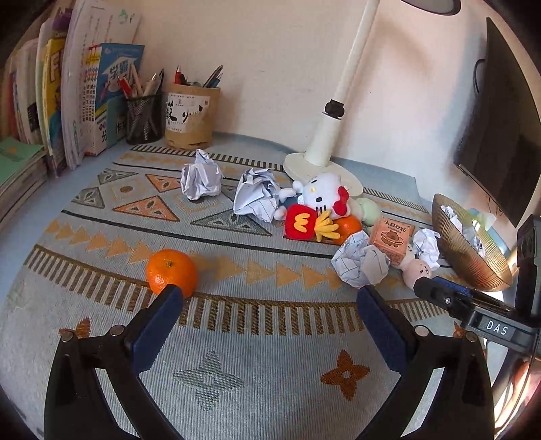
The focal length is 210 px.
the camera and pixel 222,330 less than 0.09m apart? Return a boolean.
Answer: false
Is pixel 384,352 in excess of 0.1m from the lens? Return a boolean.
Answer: false
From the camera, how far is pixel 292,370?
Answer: 0.120m
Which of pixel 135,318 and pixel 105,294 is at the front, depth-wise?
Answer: pixel 135,318
